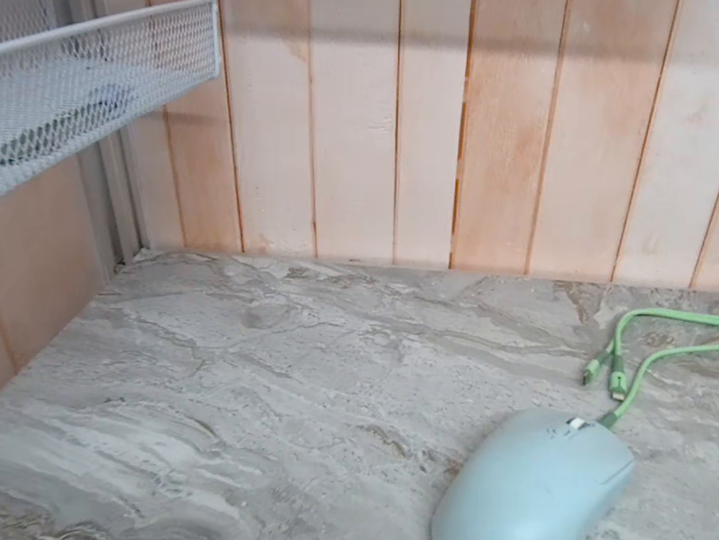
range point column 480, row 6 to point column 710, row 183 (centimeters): 21
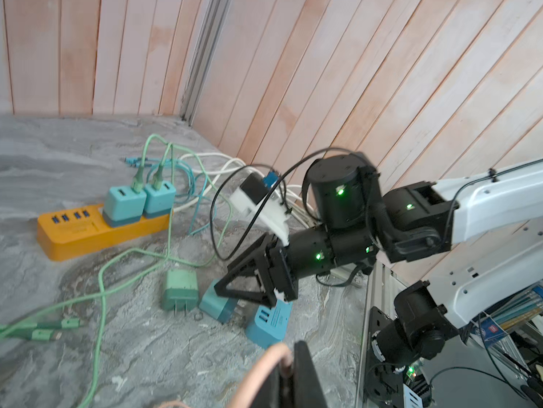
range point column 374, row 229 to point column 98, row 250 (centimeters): 35
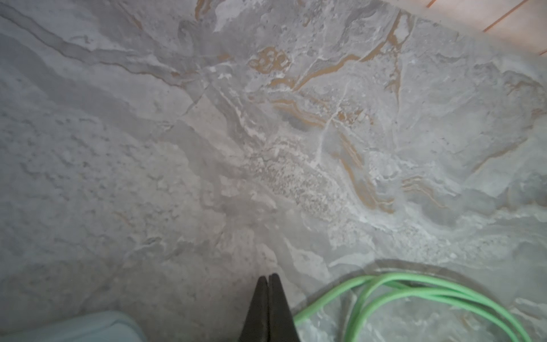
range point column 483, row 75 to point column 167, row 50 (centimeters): 23
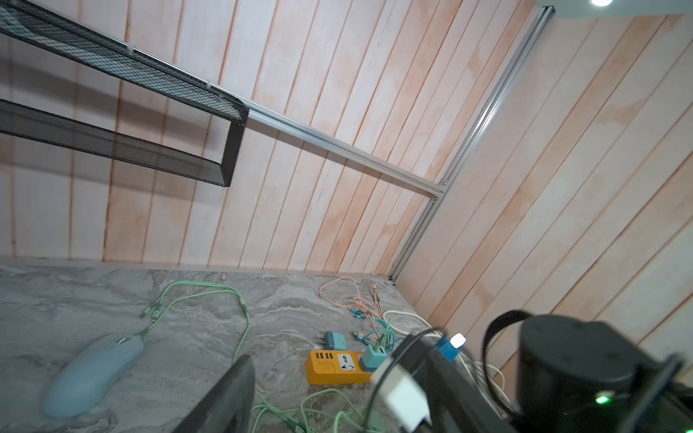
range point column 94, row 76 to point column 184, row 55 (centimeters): 13
